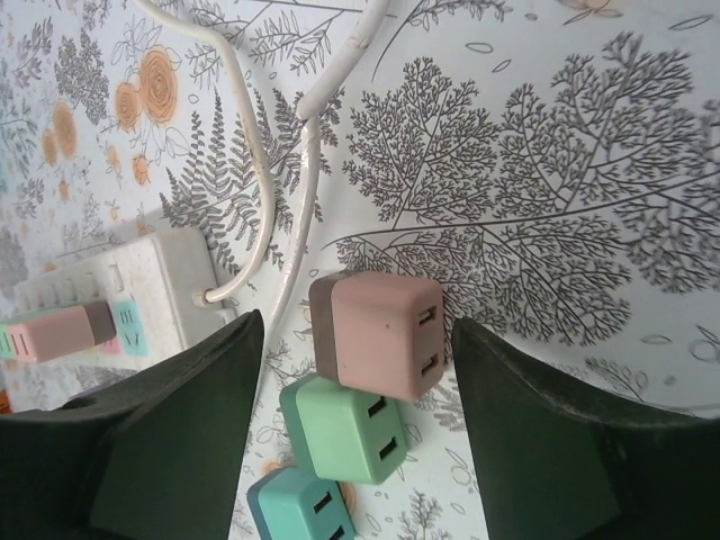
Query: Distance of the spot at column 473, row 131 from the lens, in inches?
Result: 5.6 in
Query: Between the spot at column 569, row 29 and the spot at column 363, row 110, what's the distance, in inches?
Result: 2.9 in
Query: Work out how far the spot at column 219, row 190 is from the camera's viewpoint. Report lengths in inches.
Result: 9.2 in
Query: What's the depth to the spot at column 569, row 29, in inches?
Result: 4.7 in
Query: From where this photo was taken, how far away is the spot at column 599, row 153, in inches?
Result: 4.8 in
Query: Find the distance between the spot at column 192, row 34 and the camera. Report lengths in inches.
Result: 8.4 in
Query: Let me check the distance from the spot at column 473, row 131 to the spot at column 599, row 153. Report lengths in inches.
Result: 1.5 in
